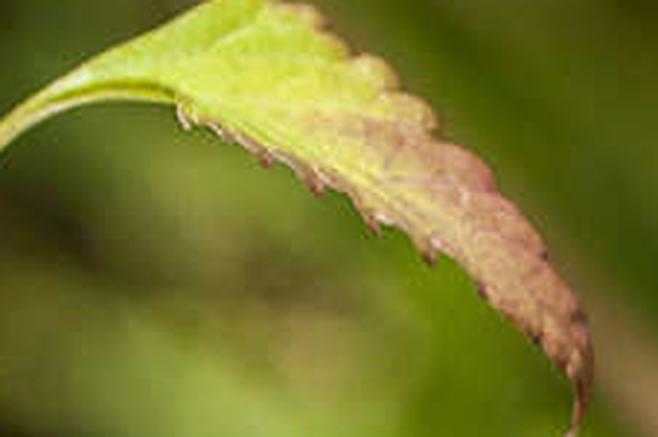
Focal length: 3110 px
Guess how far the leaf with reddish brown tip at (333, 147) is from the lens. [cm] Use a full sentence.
The scene depth at the leaf with reddish brown tip at (333, 147) is 16 cm.
